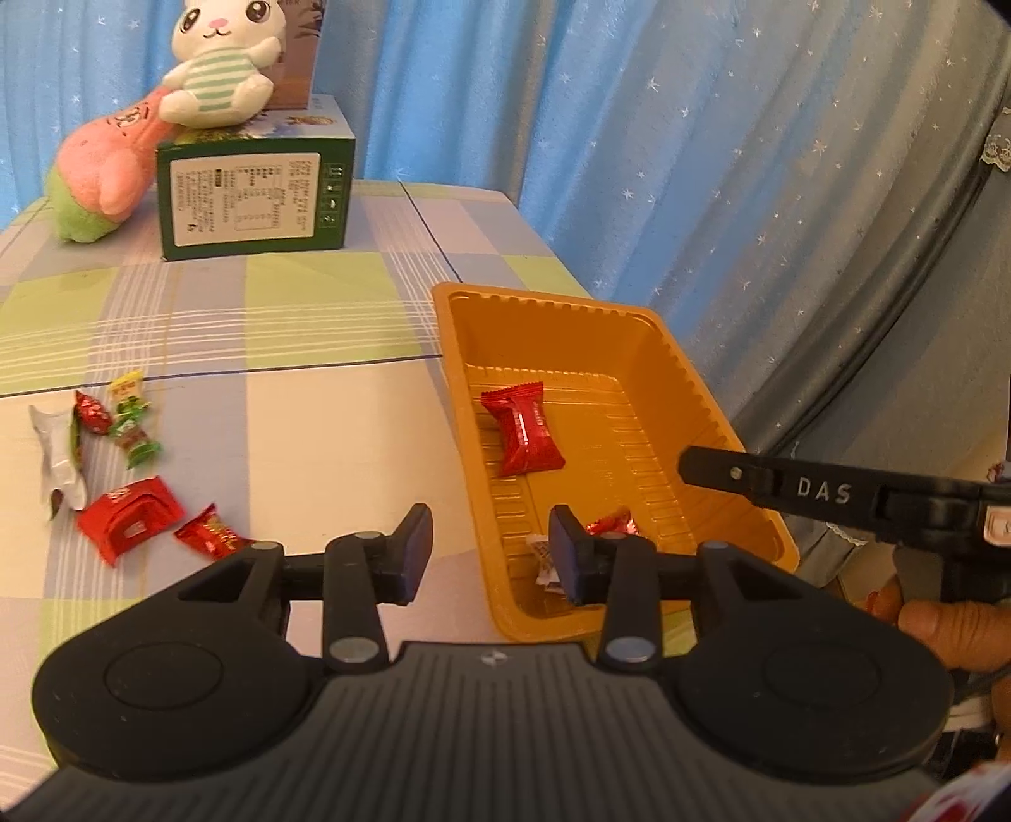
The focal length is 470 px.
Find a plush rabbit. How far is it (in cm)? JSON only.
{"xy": [219, 77], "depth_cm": 31.2}
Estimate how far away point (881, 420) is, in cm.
82.3
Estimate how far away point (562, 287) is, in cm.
54.5
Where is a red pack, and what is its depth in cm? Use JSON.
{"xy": [131, 516], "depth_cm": 20.7}
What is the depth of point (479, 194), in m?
0.696
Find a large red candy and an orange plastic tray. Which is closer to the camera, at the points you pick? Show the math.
Large red candy: at (522, 437), depth ≈ 32.2 cm
Orange plastic tray: at (639, 330), depth ≈ 42.2 cm
Depths: 32.2 < 42.2
Answer: large red candy
